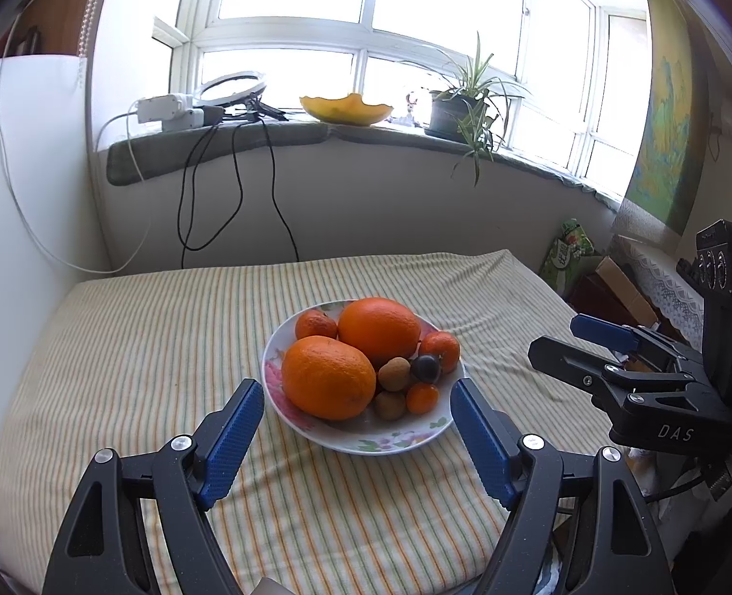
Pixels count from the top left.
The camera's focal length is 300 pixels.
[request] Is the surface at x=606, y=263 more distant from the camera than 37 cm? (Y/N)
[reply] Y
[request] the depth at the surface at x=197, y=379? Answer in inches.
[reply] About 9.4 in
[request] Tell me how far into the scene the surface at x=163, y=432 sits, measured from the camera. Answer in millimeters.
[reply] About 184 mm
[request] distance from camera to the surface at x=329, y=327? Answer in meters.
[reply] About 0.256 m
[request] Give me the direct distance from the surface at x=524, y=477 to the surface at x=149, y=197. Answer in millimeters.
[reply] About 589 mm
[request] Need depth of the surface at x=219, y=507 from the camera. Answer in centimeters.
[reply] About 14.9 cm
